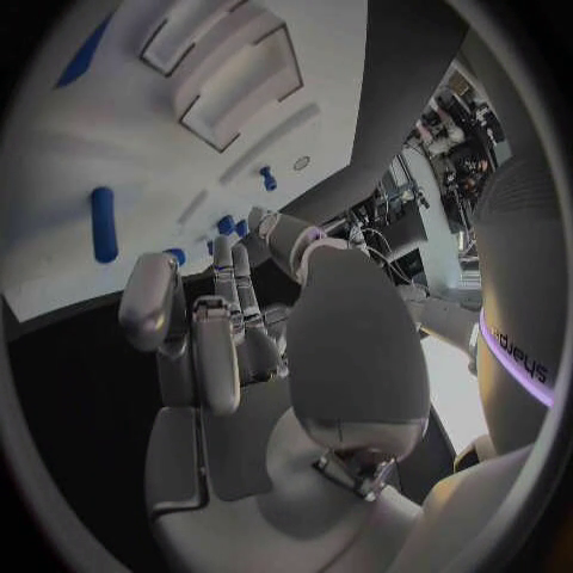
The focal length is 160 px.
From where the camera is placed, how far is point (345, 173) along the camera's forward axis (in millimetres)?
284

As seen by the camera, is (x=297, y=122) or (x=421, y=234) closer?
(x=297, y=122)

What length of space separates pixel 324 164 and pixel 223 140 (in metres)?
0.17

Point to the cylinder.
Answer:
[104,222]

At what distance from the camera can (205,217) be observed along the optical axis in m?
0.18

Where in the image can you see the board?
[72,133]

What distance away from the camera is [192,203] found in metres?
0.15

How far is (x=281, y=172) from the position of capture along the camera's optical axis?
17.6cm

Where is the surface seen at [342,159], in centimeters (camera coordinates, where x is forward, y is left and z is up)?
(21.6, -9.6, 16.3)

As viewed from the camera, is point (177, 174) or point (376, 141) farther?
point (376, 141)

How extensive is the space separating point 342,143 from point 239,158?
0.469ft

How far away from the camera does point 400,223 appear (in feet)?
3.95

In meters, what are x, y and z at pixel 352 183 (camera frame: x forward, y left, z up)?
(0.353, -0.180, 0.210)

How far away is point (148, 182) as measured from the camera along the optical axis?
0.294 feet

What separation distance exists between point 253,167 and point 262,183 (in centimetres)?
3.4

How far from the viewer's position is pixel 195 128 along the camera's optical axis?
0.07 meters

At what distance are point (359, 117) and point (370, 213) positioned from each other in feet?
2.31

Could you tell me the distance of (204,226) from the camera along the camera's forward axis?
0.20 meters

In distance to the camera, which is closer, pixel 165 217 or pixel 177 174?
pixel 177 174
